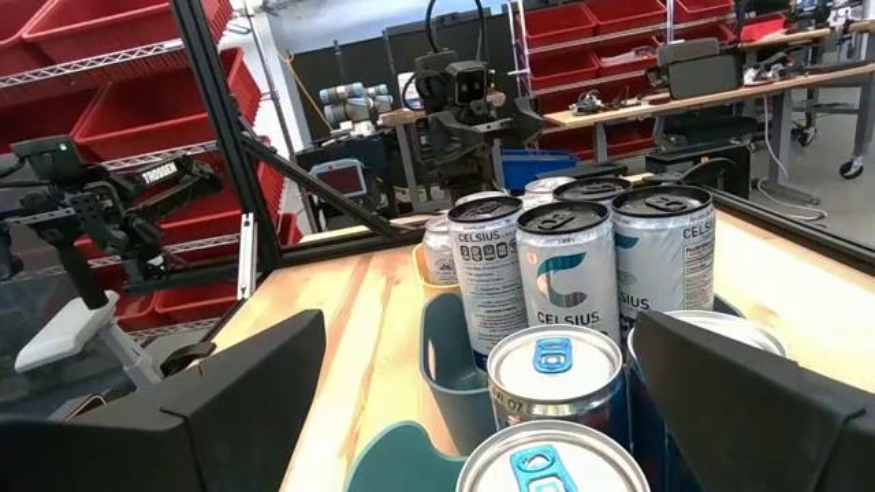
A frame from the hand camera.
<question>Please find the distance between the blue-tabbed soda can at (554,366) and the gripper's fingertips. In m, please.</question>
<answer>roughly 0.08 m</answer>
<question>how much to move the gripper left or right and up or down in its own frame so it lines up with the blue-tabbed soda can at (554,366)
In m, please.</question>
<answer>right 0.03 m; down 0.05 m</answer>
